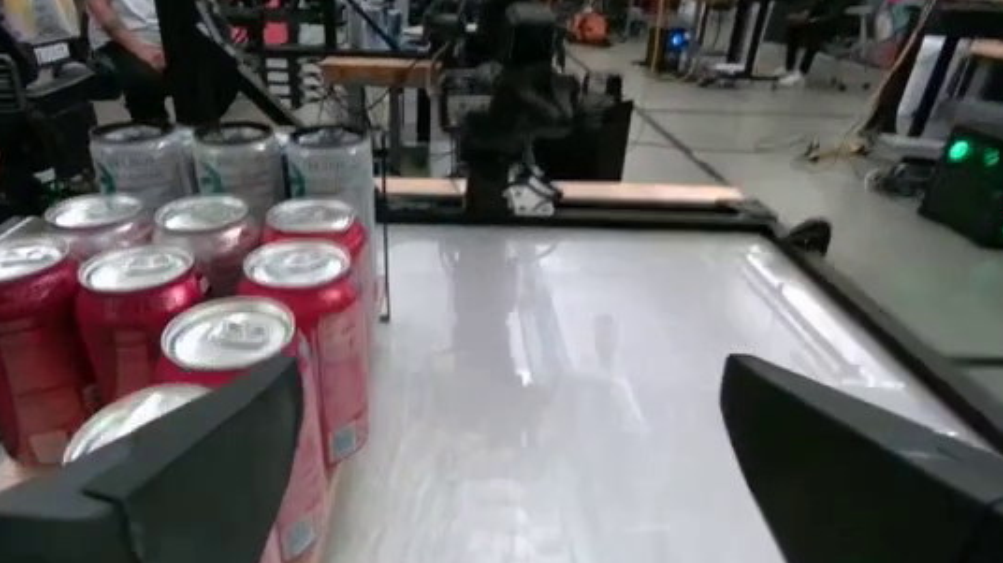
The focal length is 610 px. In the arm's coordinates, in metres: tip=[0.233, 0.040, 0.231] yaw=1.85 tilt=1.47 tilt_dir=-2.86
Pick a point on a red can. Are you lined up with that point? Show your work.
Red can: at (14, 279)
Spot straight below the gripper: below the image
Error right in the image ≈ -0.228 m
Error up in the image ≈ 0.180 m
Image right, in the arm's axes = (cos(yaw), sin(yaw)) = (cos(1.85), sin(1.85)) = (-0.276, 0.961)
Image up, in the arm's axes = (-sin(yaw), cos(yaw)) = (-0.961, -0.276)
Move = error right · image right + error up · image up = -0.228 · (-0.276, 0.961) + 0.180 · (-0.961, -0.276) = (-0.110, -0.269) m
Target = tip + move = (0.233, 0.040) + (-0.110, -0.269) = (0.123, -0.229) m
Distance to move = √((-0.110)² + (-0.269)²) = 0.291 m
Lined up (within 0.02 m)? 0.291 ≥ 0.02, so no
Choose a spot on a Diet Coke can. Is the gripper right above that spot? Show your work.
Diet Coke can: at (100, 221)
Spot straight below the gripper: below the image
Error right in the image ≈ -0.222 m
Error up in the image ≈ 0.252 m
Image right, in the arm's axes = (cos(yaw), sin(yaw)) = (cos(1.85), sin(1.85)) = (-0.276, 0.961)
Image up, in the arm's axes = (-sin(yaw), cos(yaw)) = (-0.961, -0.276)
Move = error right · image right + error up · image up = -0.222 · (-0.276, 0.961) + 0.252 · (-0.961, -0.276) = (-0.181, -0.283) m
Target = tip + move = (0.233, 0.040) + (-0.181, -0.283) = (0.052, -0.243) m
Distance to move = √((-0.181)² + (-0.283)²) = 0.336 m
Lined up (within 0.02 m)? 0.336 ≥ 0.02, so no
